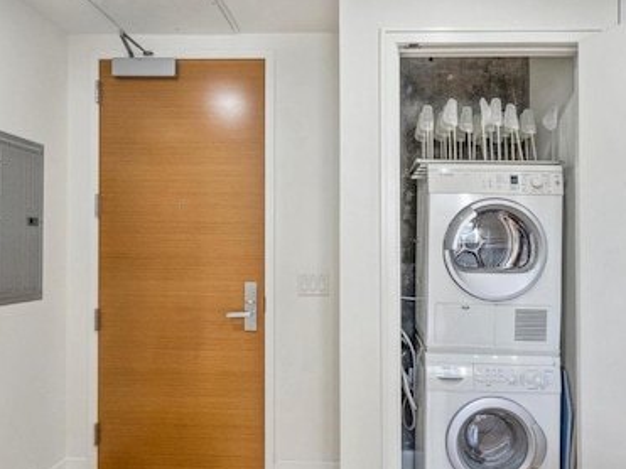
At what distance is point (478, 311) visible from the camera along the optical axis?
219 cm

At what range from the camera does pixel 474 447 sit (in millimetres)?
2215

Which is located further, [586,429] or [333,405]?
[333,405]

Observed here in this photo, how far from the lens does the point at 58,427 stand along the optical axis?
9.11 ft

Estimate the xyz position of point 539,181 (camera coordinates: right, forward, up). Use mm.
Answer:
(1008, 2169, 233)

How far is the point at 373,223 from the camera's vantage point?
210cm

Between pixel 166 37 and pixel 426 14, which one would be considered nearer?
pixel 426 14

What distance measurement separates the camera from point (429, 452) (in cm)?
215

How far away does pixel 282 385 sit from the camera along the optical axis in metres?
2.76

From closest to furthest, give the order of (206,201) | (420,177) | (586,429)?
(586,429) < (420,177) < (206,201)

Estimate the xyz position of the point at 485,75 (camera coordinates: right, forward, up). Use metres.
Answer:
(0.91, 2.63, 0.83)

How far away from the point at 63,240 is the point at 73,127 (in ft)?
2.11

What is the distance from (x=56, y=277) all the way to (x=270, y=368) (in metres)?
1.27

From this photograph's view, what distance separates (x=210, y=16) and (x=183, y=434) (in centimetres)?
226

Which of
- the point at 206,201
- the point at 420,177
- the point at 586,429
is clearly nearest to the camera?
the point at 586,429

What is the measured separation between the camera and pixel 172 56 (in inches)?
116

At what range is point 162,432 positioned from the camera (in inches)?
110

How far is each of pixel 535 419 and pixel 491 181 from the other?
1080 millimetres

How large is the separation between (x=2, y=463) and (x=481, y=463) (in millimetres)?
2220

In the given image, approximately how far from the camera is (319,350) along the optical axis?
2.76 m

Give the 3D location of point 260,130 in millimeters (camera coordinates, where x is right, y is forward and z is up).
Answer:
(-284, 2885, 574)

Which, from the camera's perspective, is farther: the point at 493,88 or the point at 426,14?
the point at 493,88

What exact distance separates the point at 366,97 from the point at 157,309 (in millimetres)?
1657
